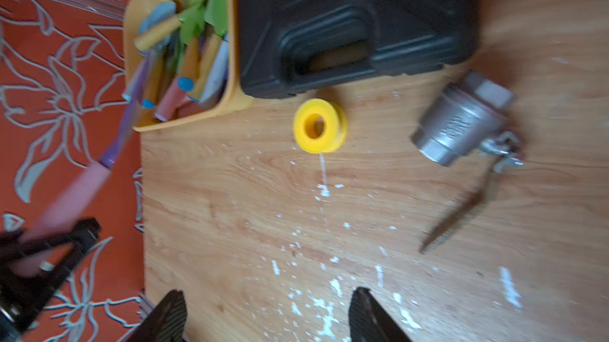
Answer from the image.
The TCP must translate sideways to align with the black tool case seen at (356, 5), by 71 millimeters to the right.
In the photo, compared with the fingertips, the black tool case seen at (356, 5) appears higher.
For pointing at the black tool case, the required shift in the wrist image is up.
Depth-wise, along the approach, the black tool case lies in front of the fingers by 182 millimeters.
